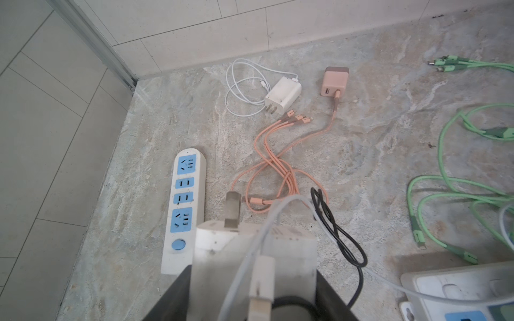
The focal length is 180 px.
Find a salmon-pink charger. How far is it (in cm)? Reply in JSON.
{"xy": [335, 82], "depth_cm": 32.7}
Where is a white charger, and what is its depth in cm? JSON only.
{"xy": [217, 241], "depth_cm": 7.2}
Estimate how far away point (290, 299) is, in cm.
7.0
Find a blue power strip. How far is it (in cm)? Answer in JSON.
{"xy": [169, 258], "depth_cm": 25.7}
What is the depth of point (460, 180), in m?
0.25
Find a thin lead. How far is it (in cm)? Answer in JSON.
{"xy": [362, 277], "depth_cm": 22.4}
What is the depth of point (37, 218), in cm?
32.3
